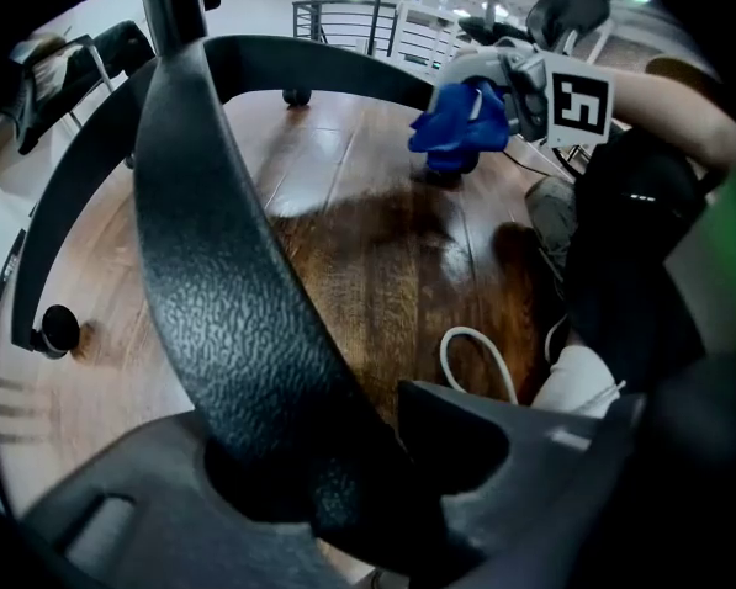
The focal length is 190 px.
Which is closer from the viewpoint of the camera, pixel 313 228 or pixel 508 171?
pixel 313 228

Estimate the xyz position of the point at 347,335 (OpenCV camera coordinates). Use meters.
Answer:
(-0.016, 0.032, 0.141)

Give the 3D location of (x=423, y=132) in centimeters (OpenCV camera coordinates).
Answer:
(5.8, -16.3, 14.9)

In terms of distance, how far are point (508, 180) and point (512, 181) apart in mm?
12

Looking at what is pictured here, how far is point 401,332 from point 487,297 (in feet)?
0.340

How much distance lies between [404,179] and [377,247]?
0.417 feet

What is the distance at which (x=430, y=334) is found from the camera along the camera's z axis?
0.152m

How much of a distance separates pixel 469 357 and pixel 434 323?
0.145ft

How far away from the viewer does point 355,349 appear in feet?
0.453

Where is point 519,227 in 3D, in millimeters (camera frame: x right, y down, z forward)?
(234, -103, 235)

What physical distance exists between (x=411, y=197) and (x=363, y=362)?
19.6 centimetres

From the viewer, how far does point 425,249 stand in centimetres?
18.4

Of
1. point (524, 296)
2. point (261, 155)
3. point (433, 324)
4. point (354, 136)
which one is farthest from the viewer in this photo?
point (354, 136)

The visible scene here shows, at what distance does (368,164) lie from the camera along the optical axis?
22.7 cm

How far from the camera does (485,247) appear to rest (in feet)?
0.663

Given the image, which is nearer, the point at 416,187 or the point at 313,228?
the point at 313,228

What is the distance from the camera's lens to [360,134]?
0.261 meters

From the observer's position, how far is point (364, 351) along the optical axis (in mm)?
138

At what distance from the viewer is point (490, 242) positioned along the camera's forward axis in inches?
8.16

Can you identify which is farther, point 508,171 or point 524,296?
point 508,171

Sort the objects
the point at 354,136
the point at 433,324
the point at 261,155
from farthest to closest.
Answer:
the point at 354,136
the point at 261,155
the point at 433,324

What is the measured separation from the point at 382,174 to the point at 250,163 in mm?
188

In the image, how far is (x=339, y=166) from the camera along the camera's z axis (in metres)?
0.217
